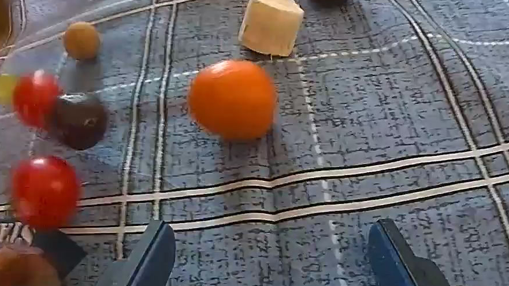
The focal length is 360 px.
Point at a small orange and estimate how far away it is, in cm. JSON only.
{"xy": [231, 96], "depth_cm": 12.6}
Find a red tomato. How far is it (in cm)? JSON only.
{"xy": [45, 185], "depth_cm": 12.2}
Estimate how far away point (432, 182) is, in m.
0.122
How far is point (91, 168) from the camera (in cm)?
16.5
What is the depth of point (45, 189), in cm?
12.2
